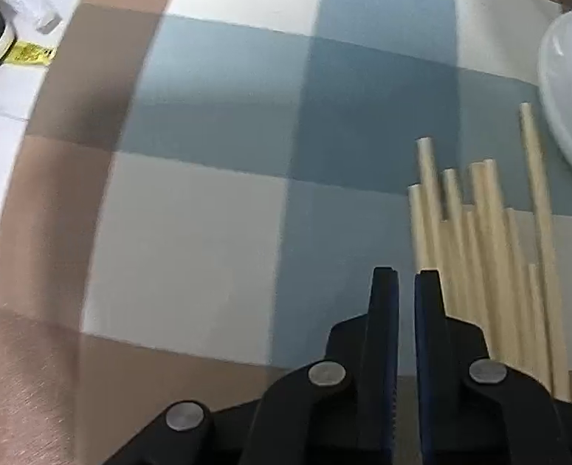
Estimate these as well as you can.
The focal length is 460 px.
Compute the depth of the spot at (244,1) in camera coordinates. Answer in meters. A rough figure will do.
approx. 0.17 meters

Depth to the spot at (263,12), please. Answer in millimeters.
approx. 173 millimeters

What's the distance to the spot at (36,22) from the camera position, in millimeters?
approx. 606 millimeters

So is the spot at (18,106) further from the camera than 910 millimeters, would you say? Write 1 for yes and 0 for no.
0

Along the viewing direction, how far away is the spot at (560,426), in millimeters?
approx. 58 millimeters

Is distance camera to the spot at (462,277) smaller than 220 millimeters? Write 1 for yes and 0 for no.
1

